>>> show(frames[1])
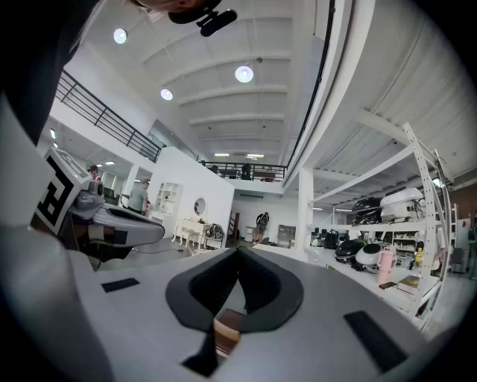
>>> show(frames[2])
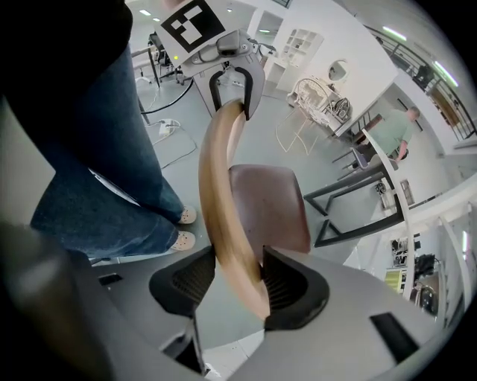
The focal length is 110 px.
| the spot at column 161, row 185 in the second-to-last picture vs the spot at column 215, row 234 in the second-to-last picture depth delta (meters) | 0.84 |
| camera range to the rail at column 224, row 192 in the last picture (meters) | 0.10 |
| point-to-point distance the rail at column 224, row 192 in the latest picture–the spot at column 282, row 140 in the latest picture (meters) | 1.39 |
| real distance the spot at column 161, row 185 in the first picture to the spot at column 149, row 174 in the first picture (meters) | 1.44 |
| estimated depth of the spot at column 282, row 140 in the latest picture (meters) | 1.24 |
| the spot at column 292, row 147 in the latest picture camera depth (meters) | 1.24 |
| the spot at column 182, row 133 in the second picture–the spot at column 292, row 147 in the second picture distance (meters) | 1.21 |
